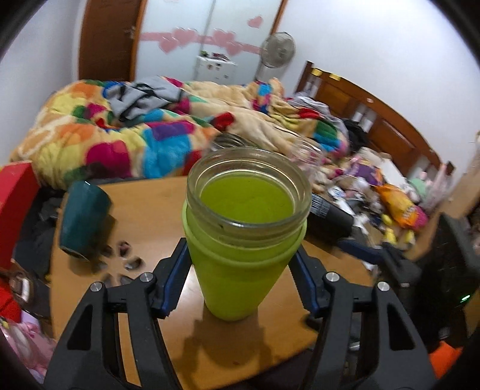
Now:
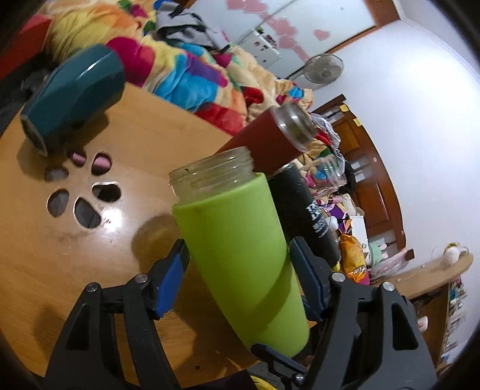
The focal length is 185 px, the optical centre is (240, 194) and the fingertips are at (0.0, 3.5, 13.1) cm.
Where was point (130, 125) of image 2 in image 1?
[131, 214]
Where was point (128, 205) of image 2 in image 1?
[150, 265]
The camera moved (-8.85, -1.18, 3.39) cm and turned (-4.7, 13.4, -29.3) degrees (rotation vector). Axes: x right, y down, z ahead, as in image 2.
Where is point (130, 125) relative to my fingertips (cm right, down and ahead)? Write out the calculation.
Match in image 1: (131, 214)
Lens distortion: too large to triangulate
Estimated depth: about 16.6 cm
Right of the camera: about -12.0 cm
Down from the camera: about -7.5 cm
From the fingertips = (right, down, depth) - fingertips = (-12.0, -7.5, 16.6) - (0.0, 3.5, 13.1) = (-12.0, -11.0, 3.5) cm
Is that point where the fingertips would close? no
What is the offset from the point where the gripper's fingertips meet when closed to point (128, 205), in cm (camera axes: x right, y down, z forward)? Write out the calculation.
Match in image 1: (150, 265)
Lens distortion: too large to triangulate
Estimated depth: about 13.7 cm
Right of the camera: about -9.5 cm
Down from the camera: about 1.0 cm
From the fingertips = (right, down, depth) - fingertips = (-9.5, 1.0, 13.7) - (0.0, 3.5, 13.1) = (-9.5, -2.5, 0.6) cm
Is that point where the fingertips would close? no
